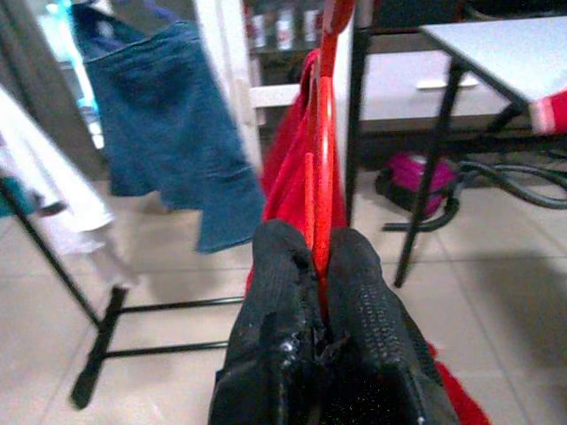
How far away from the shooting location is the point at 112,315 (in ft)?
3.211

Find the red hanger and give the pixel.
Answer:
[324, 133]

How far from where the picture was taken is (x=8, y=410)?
83.6 centimetres

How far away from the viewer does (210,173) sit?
1.717 ft

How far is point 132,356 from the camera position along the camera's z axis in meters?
0.909

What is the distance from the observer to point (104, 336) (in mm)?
929

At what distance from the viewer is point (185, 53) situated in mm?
449

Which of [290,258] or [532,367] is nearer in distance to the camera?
[290,258]

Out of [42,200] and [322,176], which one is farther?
[42,200]

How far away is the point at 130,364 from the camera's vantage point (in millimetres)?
895

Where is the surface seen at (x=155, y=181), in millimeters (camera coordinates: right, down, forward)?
(-236, -48, 651)

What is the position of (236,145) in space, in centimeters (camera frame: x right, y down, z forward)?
(-6.8, -8.7, 50.1)

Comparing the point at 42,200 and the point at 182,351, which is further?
the point at 182,351

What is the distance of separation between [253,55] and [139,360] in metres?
0.870

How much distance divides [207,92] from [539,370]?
36.97 inches

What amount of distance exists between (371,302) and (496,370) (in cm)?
97.6

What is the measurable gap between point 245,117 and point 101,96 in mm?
548

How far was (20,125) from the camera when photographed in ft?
1.623
